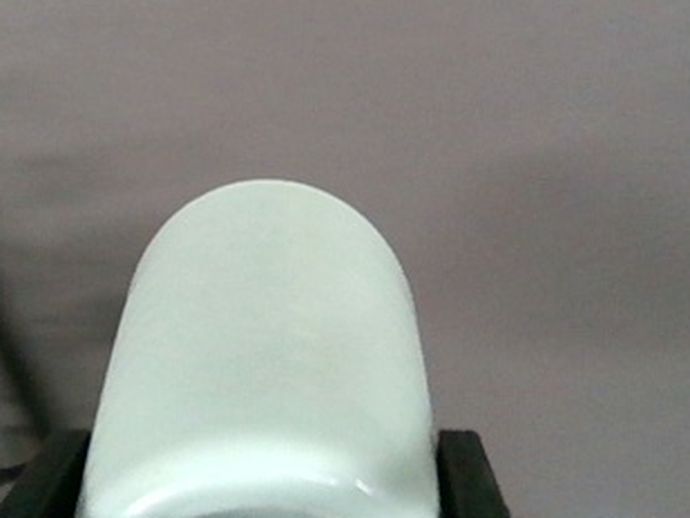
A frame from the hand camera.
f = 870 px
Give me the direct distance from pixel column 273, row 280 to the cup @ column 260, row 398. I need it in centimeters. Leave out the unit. 4
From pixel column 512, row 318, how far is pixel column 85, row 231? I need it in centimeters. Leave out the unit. 18
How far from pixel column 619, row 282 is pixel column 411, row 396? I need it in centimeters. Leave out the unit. 24
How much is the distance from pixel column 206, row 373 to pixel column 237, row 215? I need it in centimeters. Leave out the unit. 6
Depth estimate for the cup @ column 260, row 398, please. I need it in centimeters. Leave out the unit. 14
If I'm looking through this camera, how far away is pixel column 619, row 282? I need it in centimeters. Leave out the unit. 37
